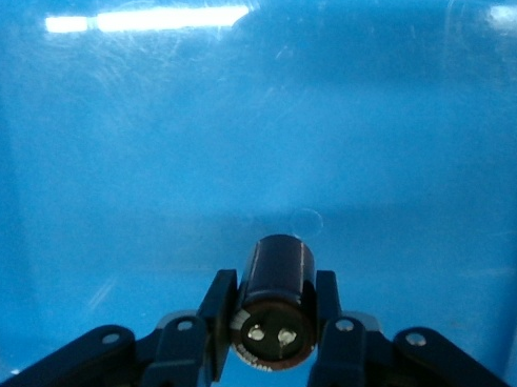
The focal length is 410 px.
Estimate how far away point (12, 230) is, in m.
0.20
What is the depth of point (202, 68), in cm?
17.9
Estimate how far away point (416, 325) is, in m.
0.21
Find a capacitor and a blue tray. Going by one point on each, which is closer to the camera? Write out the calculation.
Capacitor: pixel (274, 296), depth ~ 13.1 cm
Blue tray: pixel (276, 108), depth ~ 18.3 cm
Compare the depths: 13.1 < 18.3
Closer: capacitor
